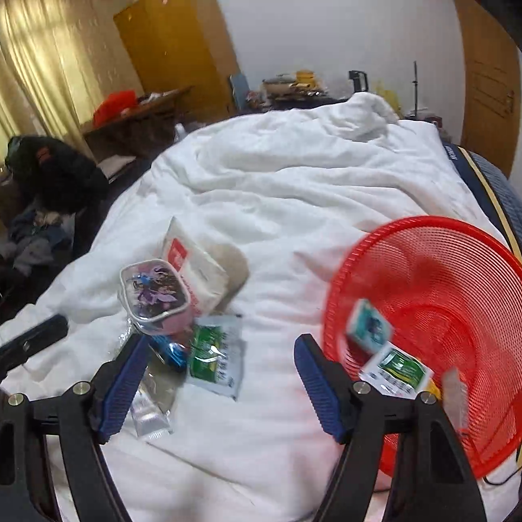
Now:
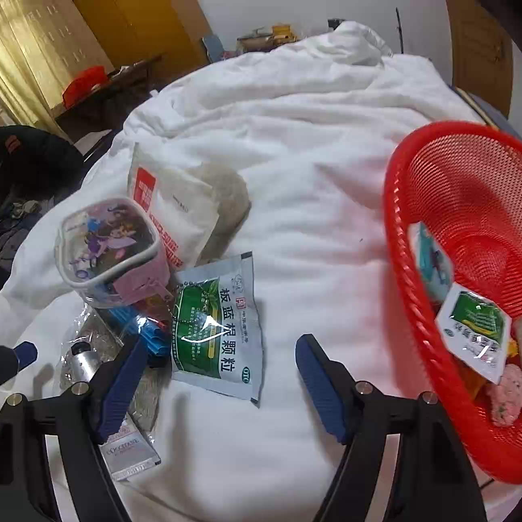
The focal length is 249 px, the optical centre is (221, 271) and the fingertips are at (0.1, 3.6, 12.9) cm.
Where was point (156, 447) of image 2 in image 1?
[170, 422]
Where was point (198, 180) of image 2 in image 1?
[217, 264]
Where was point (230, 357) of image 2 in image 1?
[222, 371]
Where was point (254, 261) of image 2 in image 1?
[245, 316]
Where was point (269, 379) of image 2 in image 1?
[245, 386]
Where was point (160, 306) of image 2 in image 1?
[184, 337]
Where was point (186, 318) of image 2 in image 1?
[200, 346]
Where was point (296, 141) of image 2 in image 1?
[290, 225]
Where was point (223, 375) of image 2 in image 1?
[217, 381]
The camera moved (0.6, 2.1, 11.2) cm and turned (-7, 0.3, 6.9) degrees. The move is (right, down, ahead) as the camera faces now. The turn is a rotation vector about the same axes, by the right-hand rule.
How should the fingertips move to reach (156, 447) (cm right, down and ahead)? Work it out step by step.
In image 1: (170, 422)
Lens distortion: large, but it mostly cancels out here
Without the rotation = (170, 422) rotated by (7, -0.3, -6.9) degrees = (188, 388)
Disparity in y = 388 − 447 = -59 px
Pixels from centre = 388 − 271 = 117 px
Depth = (focal length × move down − pixels from centre × move ahead) / disparity = (249 × 2.1 − 117 × 11.2) / (-59) = (522.9 − 1310.4) / (-59) = -787.5 / (-59) = 13.3 cm
Right of the camera ≈ -4.4 cm
Down from the camera ≈ 12.0 cm
Offset = (right, down, depth) − fingertips = (-4.4, 12.0, 13.3) − (0.1, 3.6, 12.9) = (-4.5, 8.4, 0.4) cm
Between the fingers? no
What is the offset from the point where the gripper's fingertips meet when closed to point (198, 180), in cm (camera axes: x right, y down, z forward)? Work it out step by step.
In image 1: (217, 264)
Lens distortion: too large to triangulate
Estimated depth ≈ 16.5 cm
Right of the camera ≈ -1.6 cm
Down from the camera ≈ -6.3 cm
Offset = (right, down, depth) − fingertips = (-1.6, -6.3, 16.5) − (0.1, 3.6, 12.9) = (-1.7, -9.9, 3.6) cm
Between the fingers? no
